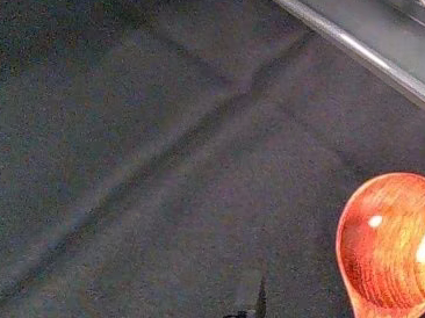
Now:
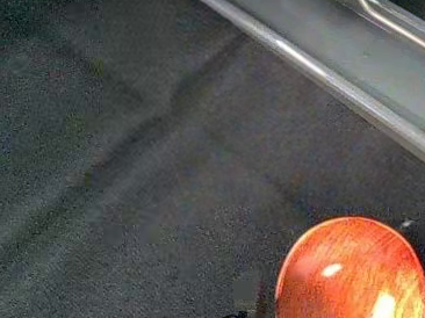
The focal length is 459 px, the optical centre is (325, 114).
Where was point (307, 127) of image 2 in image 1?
[365, 107]
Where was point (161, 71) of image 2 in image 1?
[244, 58]
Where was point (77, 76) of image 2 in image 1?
[175, 59]
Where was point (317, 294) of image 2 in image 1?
[372, 234]
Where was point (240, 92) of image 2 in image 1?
[309, 77]
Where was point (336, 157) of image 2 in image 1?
[389, 132]
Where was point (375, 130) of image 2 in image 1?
[423, 112]
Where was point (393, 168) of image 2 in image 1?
out of view
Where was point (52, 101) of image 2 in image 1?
[155, 78]
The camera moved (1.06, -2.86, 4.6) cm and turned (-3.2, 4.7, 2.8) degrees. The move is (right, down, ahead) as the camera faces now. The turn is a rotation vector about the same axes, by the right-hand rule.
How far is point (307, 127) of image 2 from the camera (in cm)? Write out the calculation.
Same point in image 1: (365, 107)
Lens distortion: small
Corrected for the turn = (365, 107) rotated by (3.2, -4.7, -2.8) degrees = (326, 80)
Parallax in y = 80 - 127 = -47 px
Pixels from centre = 80 - 114 = -34 px
Depth = (focal length * move down - pixels from centre * move ahead) / parallax = (459 * (-2.86) - (-34) * 4.6) / (-47) = (-1312.74 - (-156.4)) / (-47) = -1156.34 / (-47) = 24.6 cm
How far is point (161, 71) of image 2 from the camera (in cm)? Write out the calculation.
Same point in image 1: (244, 58)
Lens distortion: small
Corrected for the turn = (244, 58) rotated by (3.2, -4.7, -2.8) degrees = (200, 36)
Parallax in x = 200 - 161 = 39 px
Pixels from centre = 200 - 325 = -125 px
Depth = (focal length * move right - pixels from centre * move ahead) / parallax = (459 * 1.06 - (-125) * 4.6) / 39 = (486.54 - (-575)) / 39 = 1061.54 / 39 = 27.2 cm
